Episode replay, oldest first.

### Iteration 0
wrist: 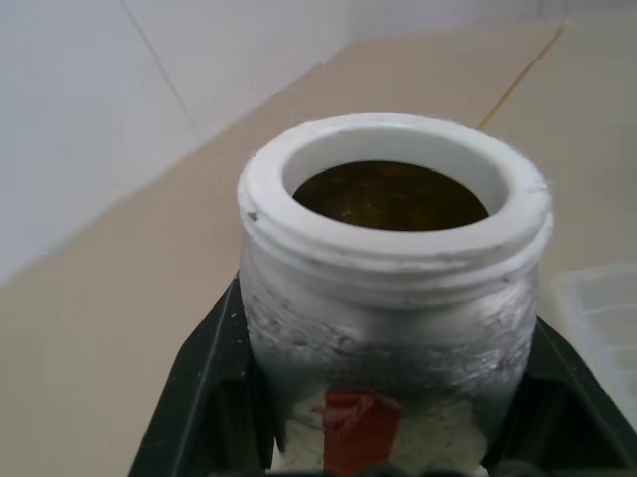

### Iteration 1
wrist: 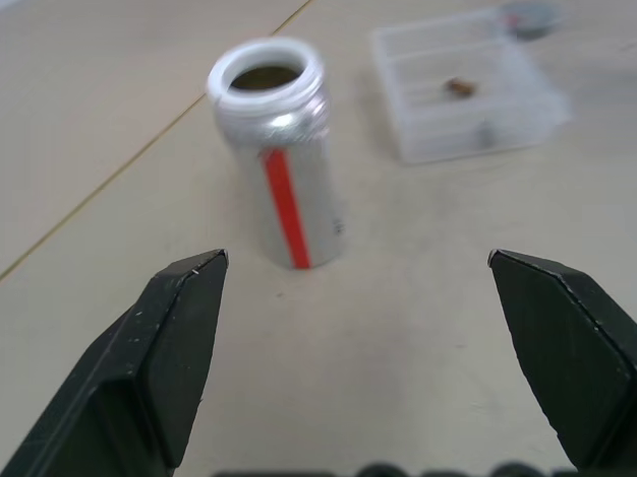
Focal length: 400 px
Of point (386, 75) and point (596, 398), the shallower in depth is point (596, 398).
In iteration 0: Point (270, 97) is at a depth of 65.3 cm.
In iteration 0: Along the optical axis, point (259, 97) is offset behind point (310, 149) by 57.4 cm.
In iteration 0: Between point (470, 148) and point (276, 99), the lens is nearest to point (470, 148).
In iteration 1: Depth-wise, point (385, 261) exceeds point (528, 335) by 13.4 cm.
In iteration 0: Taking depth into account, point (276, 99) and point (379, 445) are 66.1 cm apart.
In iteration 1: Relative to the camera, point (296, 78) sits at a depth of 17.0 cm.
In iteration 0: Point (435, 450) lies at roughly 6.1 cm from the camera.
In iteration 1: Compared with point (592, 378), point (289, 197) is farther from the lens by 11.8 cm.
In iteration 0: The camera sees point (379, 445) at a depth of 6.0 cm.
